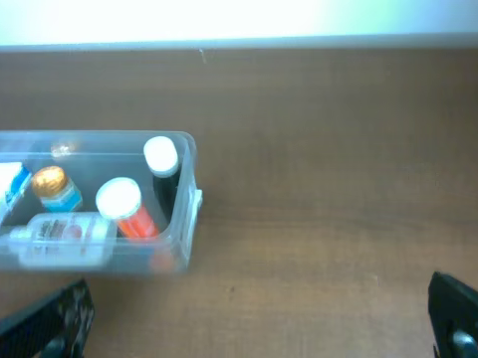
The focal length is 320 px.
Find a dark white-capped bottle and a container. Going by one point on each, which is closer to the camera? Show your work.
Dark white-capped bottle: at (160, 150), depth ≈ 31.1 cm
Container: at (98, 157), depth ≈ 38.6 cm
Compare the depths: 31.1 < 38.6
Closer to the camera: dark white-capped bottle
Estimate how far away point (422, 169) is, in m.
0.428
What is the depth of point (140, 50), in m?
0.638
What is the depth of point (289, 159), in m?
0.447
